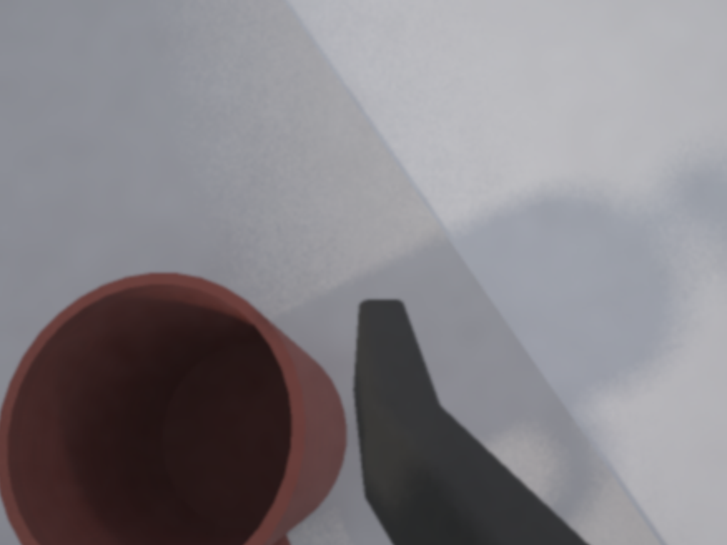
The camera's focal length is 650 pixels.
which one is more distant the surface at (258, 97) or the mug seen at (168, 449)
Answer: The surface at (258, 97) is the more distant one.
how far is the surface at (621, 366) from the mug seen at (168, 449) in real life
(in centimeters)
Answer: It's about 17.4cm.
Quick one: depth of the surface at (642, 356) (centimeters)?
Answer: I'd say 25.2cm.
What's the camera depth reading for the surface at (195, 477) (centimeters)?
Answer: The camera is 24.5cm from the surface at (195, 477).
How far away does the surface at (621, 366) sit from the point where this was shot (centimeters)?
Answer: Close to 25.1cm.
